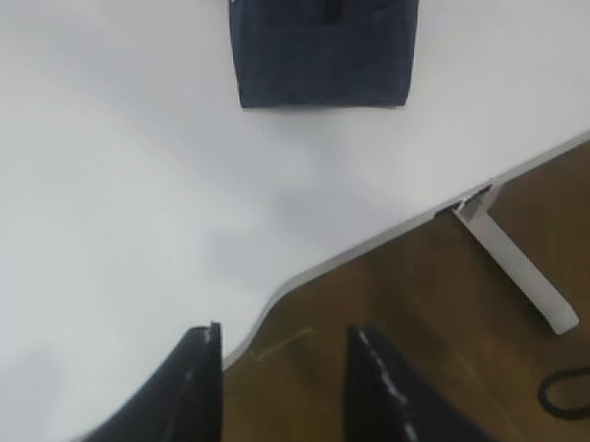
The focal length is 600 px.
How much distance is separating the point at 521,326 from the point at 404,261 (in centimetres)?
25.2

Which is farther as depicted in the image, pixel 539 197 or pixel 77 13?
pixel 539 197

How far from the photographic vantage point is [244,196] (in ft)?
1.180

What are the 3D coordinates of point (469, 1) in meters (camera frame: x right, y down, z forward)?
(0.137, -0.173, 0.477)

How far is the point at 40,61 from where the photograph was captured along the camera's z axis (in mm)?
412

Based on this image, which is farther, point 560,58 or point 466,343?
point 466,343

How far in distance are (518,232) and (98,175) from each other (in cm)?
112.4

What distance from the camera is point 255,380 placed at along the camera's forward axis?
3.655ft

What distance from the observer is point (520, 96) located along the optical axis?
0.422m

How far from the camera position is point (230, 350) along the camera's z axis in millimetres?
310

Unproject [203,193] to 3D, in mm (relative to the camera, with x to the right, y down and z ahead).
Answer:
(-55, -17, 358)

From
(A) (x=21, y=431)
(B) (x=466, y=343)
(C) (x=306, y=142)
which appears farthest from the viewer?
(B) (x=466, y=343)

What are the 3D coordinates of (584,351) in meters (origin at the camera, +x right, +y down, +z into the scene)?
(0.552, 0.249, 1.175)

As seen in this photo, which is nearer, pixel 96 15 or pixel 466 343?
pixel 96 15

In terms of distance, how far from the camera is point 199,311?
319mm

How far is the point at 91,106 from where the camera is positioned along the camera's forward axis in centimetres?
39.1

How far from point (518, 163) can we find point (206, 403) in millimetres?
342

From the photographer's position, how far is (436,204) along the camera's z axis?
371mm

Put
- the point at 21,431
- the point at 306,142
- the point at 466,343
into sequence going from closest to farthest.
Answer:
1. the point at 21,431
2. the point at 306,142
3. the point at 466,343

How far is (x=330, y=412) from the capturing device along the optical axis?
108.9cm

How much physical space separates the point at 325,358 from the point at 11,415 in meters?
0.898

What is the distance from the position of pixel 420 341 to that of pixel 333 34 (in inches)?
35.40

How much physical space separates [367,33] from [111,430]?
0.331 m
